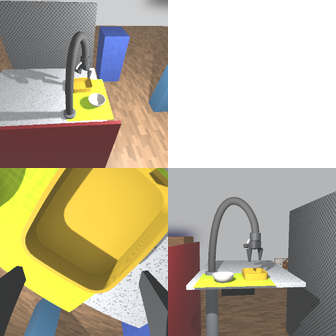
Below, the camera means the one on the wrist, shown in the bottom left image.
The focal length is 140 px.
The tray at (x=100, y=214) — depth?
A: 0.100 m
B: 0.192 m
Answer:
B
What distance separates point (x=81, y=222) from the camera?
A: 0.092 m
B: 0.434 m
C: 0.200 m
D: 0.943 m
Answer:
C
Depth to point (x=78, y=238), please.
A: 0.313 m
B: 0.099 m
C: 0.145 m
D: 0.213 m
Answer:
D
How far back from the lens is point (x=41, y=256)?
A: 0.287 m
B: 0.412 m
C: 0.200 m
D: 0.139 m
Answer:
C
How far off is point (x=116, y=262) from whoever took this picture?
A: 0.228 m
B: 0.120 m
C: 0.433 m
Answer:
A
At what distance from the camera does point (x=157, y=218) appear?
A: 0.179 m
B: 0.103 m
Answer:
A
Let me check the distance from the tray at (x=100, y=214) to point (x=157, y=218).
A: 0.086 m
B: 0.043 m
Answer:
A
